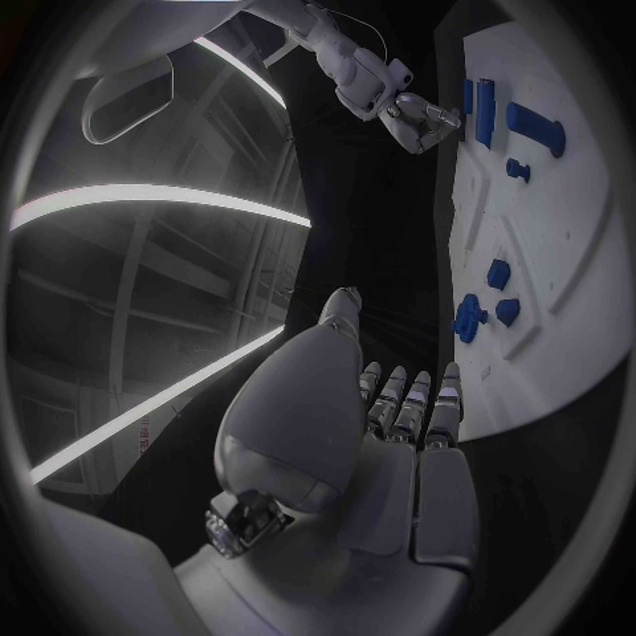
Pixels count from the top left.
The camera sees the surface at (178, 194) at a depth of 110.5 cm.
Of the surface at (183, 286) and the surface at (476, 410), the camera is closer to the surface at (476, 410).
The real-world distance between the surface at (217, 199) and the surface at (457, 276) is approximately 185.4 cm.
